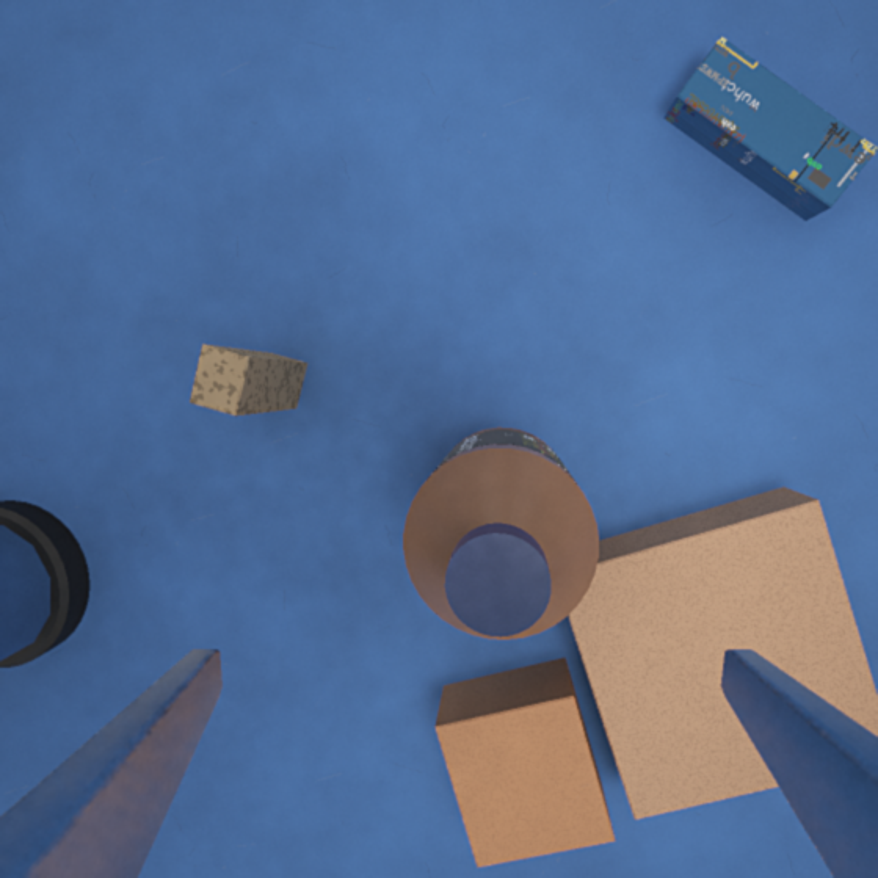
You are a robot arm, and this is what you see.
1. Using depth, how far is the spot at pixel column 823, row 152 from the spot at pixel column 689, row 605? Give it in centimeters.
20.4 cm
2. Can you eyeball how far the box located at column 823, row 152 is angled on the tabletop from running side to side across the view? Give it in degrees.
37 degrees
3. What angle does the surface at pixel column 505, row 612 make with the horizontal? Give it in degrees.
0 degrees
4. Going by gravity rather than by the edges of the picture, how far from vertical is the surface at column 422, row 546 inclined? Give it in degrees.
37 degrees
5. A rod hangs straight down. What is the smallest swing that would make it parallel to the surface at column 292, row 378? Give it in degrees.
0 degrees
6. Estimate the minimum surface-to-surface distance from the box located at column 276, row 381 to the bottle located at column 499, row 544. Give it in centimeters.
8.1 cm
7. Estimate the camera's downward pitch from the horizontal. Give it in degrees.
82 degrees
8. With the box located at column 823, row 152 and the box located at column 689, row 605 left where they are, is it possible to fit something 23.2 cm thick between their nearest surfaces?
no
